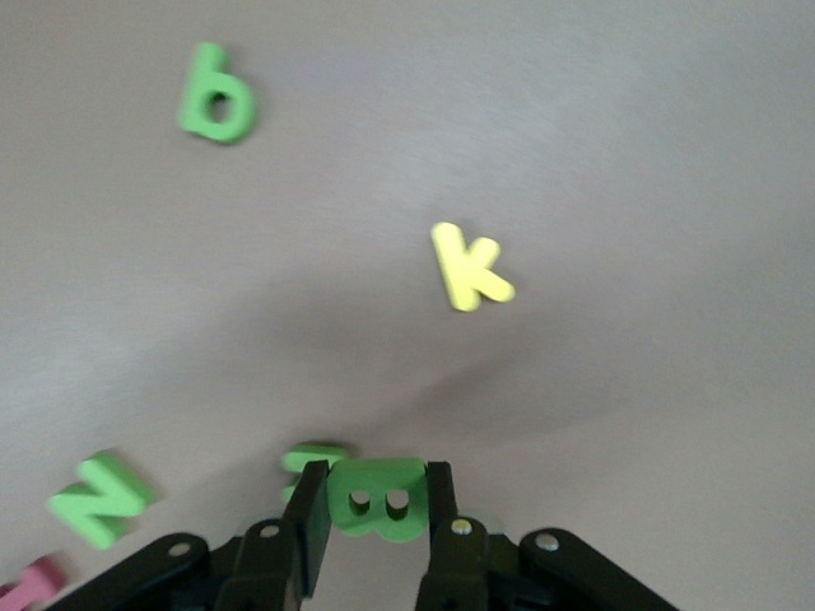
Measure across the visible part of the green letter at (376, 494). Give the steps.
Real size ≈ 2.4 cm
Opposite edges: (376, 459), (378, 534)
Size in the image = √((378 - 376)² + (534 - 459)²) = 75 px
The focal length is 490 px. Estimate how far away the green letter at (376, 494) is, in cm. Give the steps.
Distance from the camera = focal length × real size / size in the image = 490 × 2.4 / 75 = 15.7 cm
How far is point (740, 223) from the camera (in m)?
0.178
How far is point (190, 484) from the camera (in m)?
0.200
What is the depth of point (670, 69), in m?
0.172
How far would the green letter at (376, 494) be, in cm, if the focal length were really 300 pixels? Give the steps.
Distance from the camera = focal length × real size / size in the image = 300 × 2.4 / 75 = 9.6 cm
